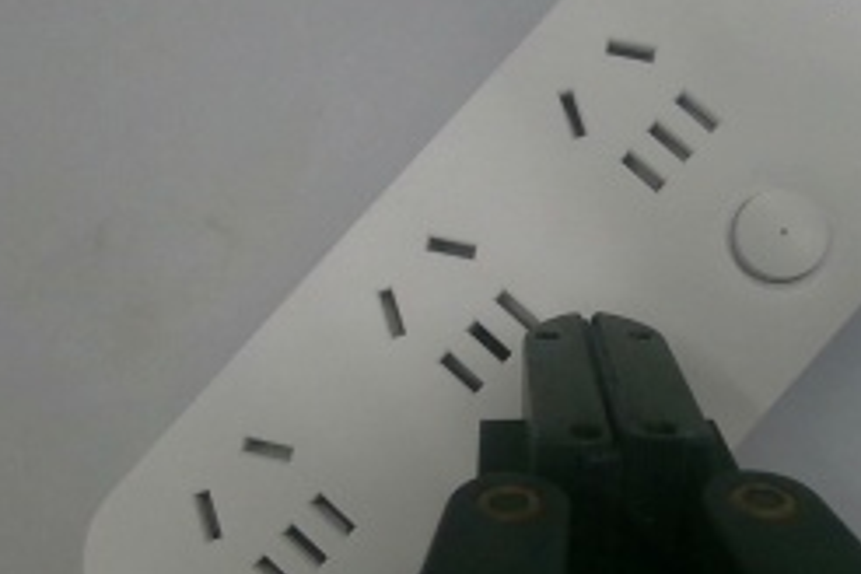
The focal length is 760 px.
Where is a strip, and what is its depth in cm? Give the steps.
Pixel: (586, 239)
Opposite edges: (462, 106), (779, 397)
Span in pixels = √((779 - 462)² + (397 - 106)²) = 430 px
True span ≈ 6.7 cm
Distance = focal length · true span / span in pixels = 760 · 6.7 / 430 = 11.8 cm
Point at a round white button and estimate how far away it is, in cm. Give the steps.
Pixel: (782, 236)
Opposite edges: (733, 236), (827, 236)
Span in pixels = 827 - 733 = 94 px
True span ≈ 1.4 cm
Distance = focal length · true span / span in pixels = 760 · 1.4 / 94 = 11.3 cm
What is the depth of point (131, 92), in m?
0.154
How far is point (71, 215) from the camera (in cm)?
15.3
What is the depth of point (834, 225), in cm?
11.7
